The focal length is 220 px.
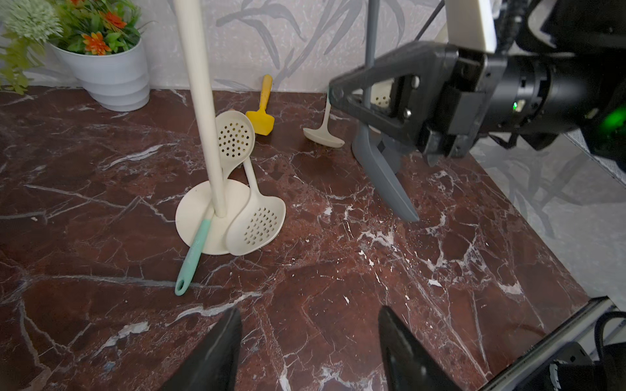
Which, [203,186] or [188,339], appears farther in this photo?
[203,186]

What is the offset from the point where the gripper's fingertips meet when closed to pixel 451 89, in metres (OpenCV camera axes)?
(0.096, -0.118, 0.056)

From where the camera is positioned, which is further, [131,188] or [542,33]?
[131,188]

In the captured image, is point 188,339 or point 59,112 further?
point 59,112

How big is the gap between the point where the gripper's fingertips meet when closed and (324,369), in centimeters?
28.0

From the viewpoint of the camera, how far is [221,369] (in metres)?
0.08

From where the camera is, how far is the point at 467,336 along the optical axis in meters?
0.39

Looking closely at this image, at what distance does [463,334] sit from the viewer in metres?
0.39

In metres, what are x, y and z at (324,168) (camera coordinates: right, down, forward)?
(0.030, -0.055, 0.509)

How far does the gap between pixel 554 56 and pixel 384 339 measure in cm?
22.9

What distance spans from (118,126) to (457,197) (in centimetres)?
78.7

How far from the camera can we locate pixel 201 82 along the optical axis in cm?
20.3

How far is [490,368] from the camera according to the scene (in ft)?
1.21

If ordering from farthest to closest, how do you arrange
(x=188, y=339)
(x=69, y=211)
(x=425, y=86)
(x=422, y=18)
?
(x=422, y=18), (x=69, y=211), (x=188, y=339), (x=425, y=86)

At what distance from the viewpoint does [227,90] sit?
0.56 meters

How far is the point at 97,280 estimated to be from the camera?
0.29 metres

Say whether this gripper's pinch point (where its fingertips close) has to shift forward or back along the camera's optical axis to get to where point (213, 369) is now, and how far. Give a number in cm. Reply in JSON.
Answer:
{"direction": "back", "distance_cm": 2.5}

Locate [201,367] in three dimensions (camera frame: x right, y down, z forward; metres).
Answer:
(-0.032, 0.048, 0.064)

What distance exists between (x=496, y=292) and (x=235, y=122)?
627mm

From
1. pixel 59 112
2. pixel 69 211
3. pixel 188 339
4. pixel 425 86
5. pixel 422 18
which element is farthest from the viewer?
pixel 422 18

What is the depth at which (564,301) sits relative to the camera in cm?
48.8

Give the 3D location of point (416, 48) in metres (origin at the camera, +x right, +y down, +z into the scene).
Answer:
(0.075, -0.097, 0.157)

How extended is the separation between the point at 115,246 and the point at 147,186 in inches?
4.08

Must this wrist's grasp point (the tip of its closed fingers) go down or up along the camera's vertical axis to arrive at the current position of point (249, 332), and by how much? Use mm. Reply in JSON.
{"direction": "down", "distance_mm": 131}

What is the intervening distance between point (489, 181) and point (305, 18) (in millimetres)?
665

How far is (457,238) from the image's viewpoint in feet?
1.65

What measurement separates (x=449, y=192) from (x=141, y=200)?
681mm
